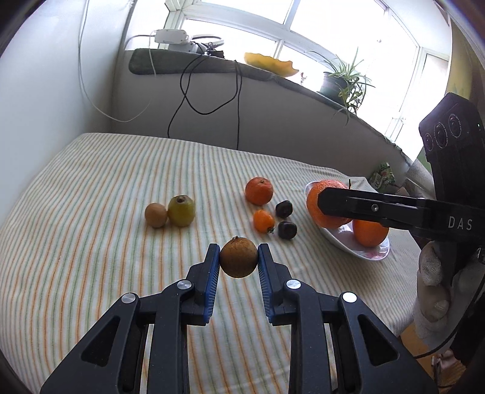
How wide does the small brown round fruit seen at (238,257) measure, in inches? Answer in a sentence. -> A grasp on the small brown round fruit seen at (238,257) requires a jaw opening of about 1in.
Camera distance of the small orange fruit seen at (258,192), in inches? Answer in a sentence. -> The distance between the lens and the small orange fruit seen at (258,192) is 10in.
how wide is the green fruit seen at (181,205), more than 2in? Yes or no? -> No.
